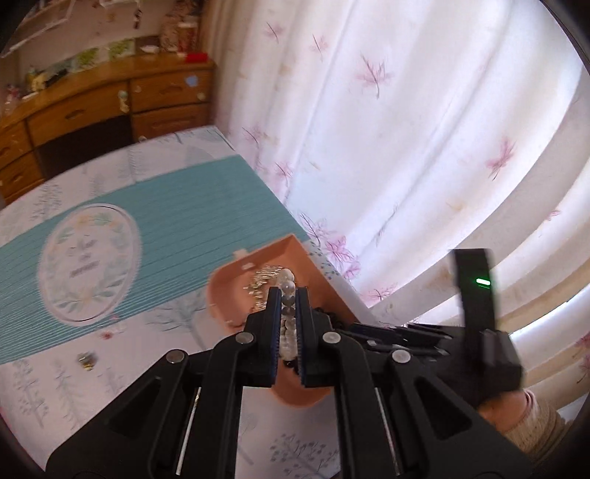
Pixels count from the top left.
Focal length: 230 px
The distance between the camera and the surface at 440,281 comes out to 25.8 cm.
The surface at 220,46 is at a depth of 65.1 cm.
Measured in 3D, the distance from the surface at 230,318 to the surface at 220,46 is 95.9 cm.
Seen from the camera, of the surface at 111,119 and the surface at 395,214 the further one is the surface at 111,119.
The depth of the surface at 314,227 is 53.5 cm.
Of the surface at 164,199 and the surface at 230,318, the camera is closer to the surface at 230,318.
As the crow flies, the surface at 440,281 to the surface at 314,227 is 32.5 cm.
The surface at 164,199 and the surface at 111,119 are 69.6 cm apart.
